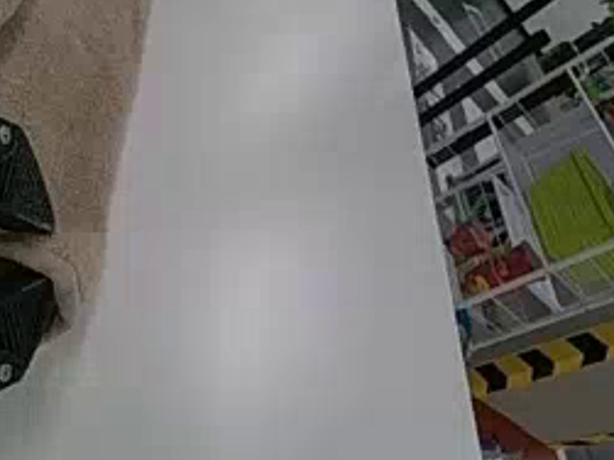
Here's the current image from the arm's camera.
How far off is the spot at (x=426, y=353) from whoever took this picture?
1.5 feet

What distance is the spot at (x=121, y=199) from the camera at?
0.9 feet

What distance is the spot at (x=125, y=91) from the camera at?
1.0 feet

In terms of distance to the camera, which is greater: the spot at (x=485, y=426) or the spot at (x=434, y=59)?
the spot at (x=434, y=59)

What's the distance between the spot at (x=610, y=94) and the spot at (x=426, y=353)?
5.5 feet

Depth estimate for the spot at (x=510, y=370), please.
7.5 feet

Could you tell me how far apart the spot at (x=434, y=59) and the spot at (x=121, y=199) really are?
16.6 feet

